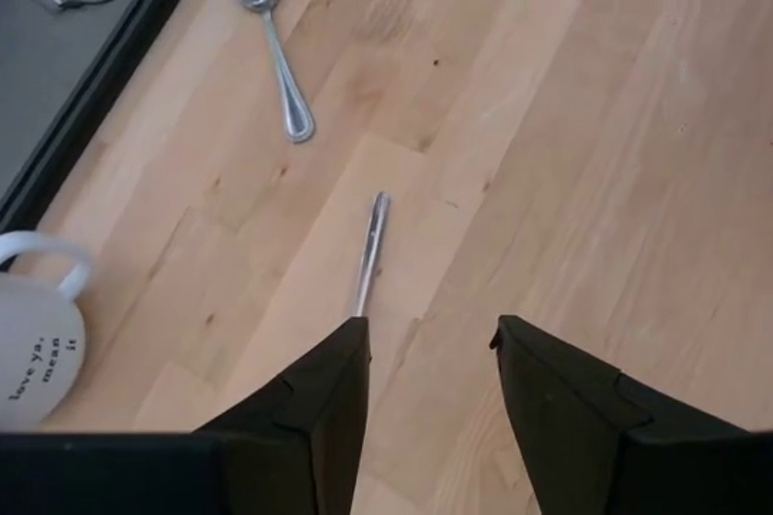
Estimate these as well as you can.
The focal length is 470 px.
Does the ray from the fingers go within 46 mm of the spoon at (x=297, y=115)? Yes or no?
No.

The white mug at (x=5, y=319), relative to the gripper: left side or right side?
Left.

In the approach direction, what's the distance between the fingertips and the white mug at (x=5, y=319)?
About 136 mm.

